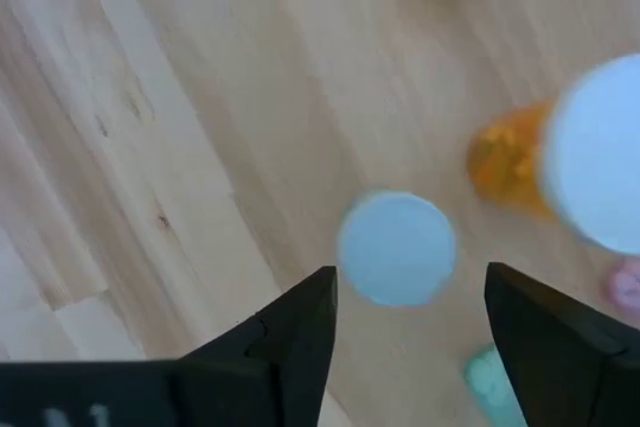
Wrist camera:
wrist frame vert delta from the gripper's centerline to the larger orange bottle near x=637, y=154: up: 0.04 m
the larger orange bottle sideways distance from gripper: right: 0.04 m
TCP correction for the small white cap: left: 0.01 m, then up: 0.02 m
